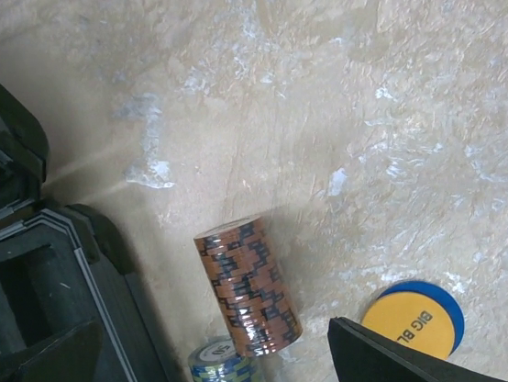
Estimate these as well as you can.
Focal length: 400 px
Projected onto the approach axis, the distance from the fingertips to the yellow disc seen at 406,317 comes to 41 millimetres.
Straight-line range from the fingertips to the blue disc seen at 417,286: 131 millimetres.
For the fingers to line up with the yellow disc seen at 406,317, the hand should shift 105 millimetres to the right.
